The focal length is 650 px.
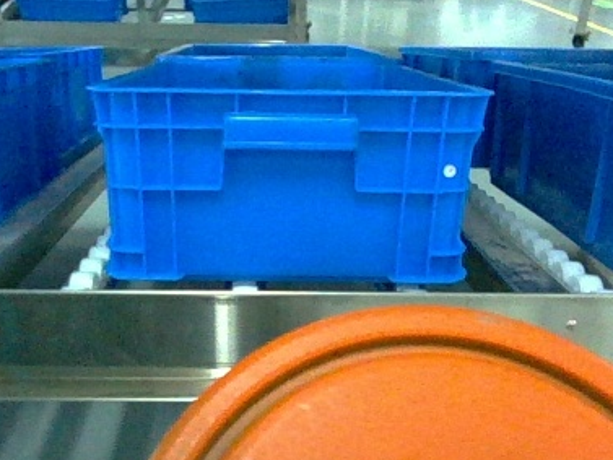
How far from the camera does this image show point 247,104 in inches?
20.15

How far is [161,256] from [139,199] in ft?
0.175

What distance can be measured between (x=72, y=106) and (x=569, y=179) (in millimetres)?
800

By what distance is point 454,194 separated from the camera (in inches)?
22.04

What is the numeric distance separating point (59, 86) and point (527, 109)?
70.5cm

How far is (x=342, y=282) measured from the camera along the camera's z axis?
0.582 meters

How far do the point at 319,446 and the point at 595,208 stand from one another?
2.157 ft

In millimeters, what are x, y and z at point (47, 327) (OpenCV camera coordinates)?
(-205, 77, 497)

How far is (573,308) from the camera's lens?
53.8cm

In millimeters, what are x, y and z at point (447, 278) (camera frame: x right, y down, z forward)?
(123, 44, 578)

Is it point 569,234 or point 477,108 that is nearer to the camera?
point 477,108

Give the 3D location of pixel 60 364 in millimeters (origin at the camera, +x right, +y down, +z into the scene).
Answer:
(-200, 110, 508)

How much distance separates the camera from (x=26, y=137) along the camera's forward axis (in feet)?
2.631

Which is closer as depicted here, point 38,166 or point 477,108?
point 477,108

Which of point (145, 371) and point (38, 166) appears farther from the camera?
point (38, 166)

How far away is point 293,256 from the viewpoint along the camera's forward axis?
0.565 meters

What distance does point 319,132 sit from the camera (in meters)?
0.513

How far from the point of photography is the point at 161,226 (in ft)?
1.778

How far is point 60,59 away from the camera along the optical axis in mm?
1055

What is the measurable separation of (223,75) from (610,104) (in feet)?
1.619

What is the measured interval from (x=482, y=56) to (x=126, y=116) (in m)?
0.611
